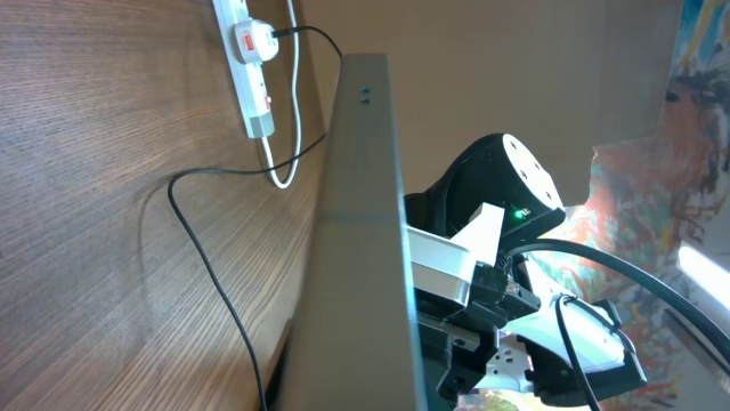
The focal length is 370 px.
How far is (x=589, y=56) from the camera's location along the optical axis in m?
0.801

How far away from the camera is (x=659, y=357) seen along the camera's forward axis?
2.887 meters

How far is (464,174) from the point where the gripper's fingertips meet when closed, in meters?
0.164

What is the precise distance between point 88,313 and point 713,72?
2969 mm

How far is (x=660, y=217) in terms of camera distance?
8.099 feet

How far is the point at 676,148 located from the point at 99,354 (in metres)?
2.974

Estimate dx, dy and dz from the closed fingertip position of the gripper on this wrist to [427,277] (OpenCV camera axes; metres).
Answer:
(0.025, -0.006, 0.050)

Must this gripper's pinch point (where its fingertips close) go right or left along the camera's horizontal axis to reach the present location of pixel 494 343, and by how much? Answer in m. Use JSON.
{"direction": "right", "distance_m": 0.071}

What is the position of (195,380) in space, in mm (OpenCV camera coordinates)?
(-170, 174, 367)

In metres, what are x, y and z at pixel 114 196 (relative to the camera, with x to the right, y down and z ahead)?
(-0.198, -0.008, 0.289)

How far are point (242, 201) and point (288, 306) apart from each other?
218 millimetres

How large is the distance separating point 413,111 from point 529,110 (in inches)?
10.66

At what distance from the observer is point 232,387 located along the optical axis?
0.430 meters

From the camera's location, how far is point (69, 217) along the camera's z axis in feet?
0.823

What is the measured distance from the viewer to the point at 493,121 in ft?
2.883

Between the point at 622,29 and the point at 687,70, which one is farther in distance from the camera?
the point at 687,70

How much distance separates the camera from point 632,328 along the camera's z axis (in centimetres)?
281.7

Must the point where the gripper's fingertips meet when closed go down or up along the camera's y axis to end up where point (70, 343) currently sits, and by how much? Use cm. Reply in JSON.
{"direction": "down", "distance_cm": 5.8}

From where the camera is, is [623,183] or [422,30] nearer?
[422,30]

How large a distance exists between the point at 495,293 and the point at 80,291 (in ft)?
0.900

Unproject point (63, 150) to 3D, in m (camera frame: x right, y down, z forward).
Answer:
(-0.208, -0.039, 0.251)

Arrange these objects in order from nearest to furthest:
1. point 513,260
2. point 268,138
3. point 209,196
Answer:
point 513,260 < point 209,196 < point 268,138

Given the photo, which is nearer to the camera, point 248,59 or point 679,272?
point 248,59

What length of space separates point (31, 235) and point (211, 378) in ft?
0.790

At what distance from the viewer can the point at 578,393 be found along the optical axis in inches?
15.91

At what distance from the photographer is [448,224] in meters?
0.235

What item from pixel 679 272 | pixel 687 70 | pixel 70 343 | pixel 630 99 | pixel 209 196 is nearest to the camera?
pixel 70 343
